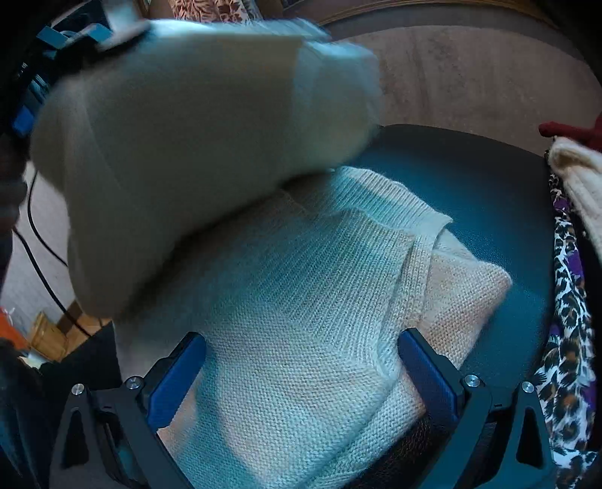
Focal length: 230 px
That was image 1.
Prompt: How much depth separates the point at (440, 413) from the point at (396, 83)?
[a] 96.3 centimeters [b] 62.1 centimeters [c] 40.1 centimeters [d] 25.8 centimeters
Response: c

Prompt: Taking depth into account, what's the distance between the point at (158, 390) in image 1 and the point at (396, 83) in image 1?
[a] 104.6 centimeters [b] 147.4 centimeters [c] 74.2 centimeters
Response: c

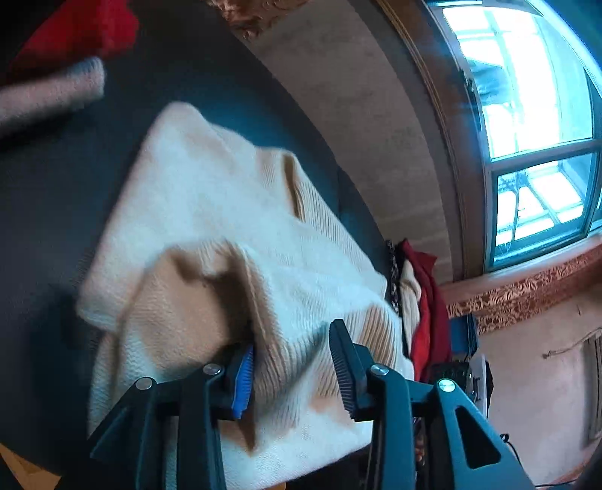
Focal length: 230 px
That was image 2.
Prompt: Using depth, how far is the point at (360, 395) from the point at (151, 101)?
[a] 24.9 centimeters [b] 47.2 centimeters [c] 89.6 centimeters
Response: a

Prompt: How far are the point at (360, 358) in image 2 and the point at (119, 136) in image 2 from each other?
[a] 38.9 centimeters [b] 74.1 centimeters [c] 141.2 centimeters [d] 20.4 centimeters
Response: d

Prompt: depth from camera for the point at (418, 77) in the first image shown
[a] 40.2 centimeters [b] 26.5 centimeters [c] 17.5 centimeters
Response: a

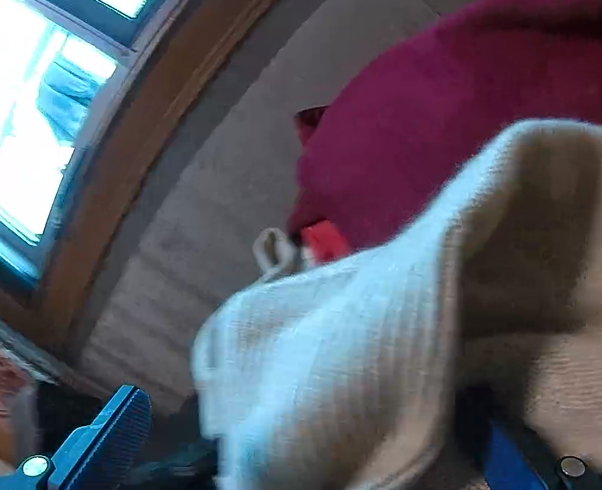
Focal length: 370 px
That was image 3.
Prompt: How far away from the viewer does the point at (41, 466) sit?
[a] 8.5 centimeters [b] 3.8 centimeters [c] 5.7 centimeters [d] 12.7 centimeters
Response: c

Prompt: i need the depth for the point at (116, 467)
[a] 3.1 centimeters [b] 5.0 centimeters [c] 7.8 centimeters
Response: c

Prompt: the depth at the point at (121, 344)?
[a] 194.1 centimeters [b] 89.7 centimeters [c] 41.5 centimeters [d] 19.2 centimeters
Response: b

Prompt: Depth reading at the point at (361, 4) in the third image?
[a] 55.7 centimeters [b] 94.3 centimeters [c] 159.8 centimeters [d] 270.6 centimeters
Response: a

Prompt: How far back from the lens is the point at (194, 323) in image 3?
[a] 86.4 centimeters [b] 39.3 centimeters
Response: a

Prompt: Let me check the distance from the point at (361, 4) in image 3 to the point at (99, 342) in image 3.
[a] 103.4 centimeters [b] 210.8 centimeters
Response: a

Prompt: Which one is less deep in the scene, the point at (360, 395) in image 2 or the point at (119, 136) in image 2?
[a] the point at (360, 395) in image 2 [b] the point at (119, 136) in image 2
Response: a

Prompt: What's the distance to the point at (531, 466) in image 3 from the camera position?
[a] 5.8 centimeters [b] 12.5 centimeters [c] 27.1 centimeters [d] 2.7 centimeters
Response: a

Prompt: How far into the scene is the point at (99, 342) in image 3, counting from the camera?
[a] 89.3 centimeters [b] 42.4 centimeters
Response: a

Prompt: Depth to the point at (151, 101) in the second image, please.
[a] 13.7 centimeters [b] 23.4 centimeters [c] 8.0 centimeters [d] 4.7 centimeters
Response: a

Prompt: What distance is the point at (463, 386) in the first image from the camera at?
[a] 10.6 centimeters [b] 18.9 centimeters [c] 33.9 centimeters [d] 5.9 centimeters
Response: d

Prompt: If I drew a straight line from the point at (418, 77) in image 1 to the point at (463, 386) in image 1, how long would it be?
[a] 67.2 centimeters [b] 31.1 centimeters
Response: a

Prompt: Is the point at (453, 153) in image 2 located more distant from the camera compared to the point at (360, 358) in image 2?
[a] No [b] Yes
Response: b

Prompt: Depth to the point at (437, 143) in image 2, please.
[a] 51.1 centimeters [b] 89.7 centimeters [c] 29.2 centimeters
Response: a

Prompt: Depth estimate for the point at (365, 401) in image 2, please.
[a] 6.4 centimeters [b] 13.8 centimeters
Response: a

